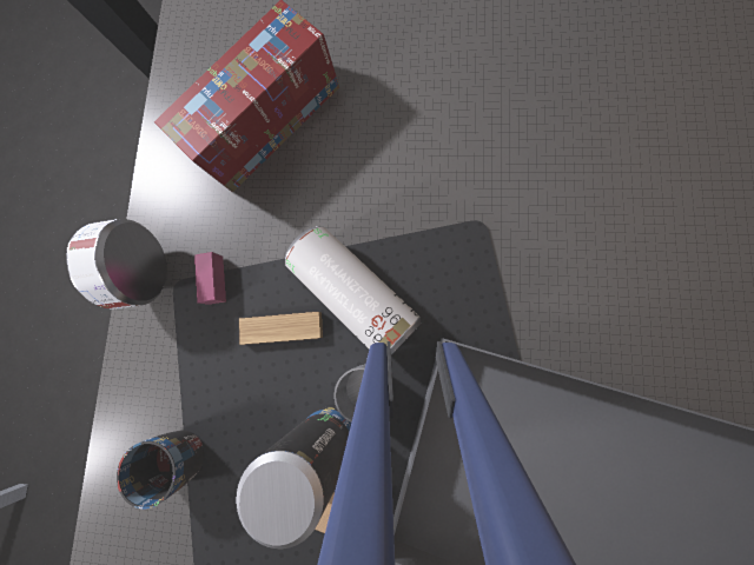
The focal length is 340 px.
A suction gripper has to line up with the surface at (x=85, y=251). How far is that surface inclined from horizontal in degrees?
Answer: 4
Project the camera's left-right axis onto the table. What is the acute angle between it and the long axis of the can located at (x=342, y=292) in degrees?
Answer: 44
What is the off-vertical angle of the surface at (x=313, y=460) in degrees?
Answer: 1
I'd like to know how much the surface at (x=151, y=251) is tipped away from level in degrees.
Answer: 90
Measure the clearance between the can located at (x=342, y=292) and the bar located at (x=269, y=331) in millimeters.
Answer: 15
